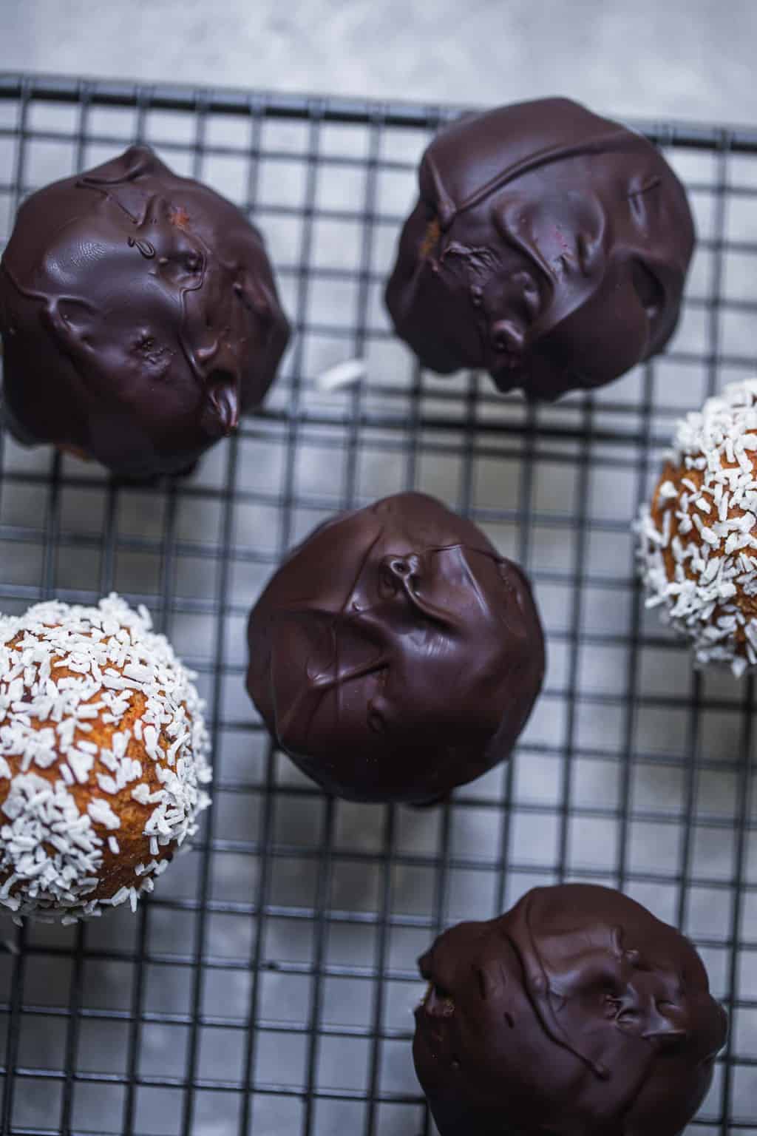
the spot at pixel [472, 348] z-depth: 0.267 meters
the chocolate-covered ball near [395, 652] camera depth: 0.255 meters
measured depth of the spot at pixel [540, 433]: 0.289 meters
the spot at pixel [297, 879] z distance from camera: 0.288 meters
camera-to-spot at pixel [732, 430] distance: 0.262 meters
